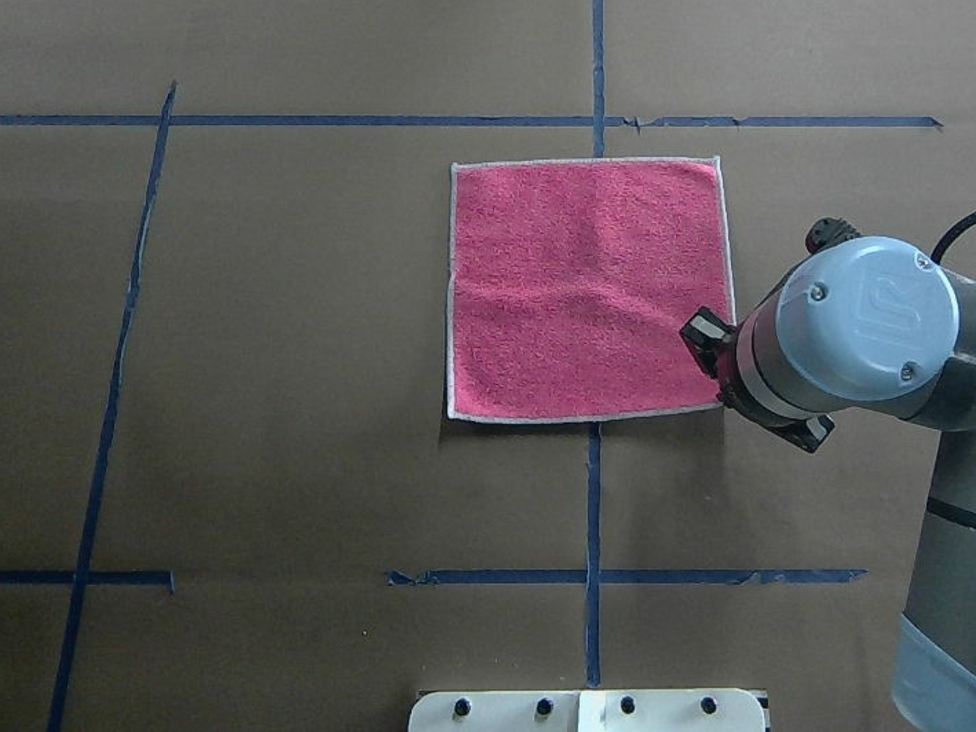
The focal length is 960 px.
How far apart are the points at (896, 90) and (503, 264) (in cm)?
40.6
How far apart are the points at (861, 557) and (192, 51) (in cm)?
75.7
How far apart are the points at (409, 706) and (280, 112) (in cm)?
52.4
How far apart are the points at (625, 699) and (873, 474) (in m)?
0.26
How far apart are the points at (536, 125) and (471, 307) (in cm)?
18.3
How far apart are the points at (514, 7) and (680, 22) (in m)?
0.16
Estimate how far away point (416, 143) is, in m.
0.89
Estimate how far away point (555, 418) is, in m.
0.79
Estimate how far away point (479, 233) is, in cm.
85.4
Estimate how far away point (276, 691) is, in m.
0.72
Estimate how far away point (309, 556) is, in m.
0.76
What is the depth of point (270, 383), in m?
0.81
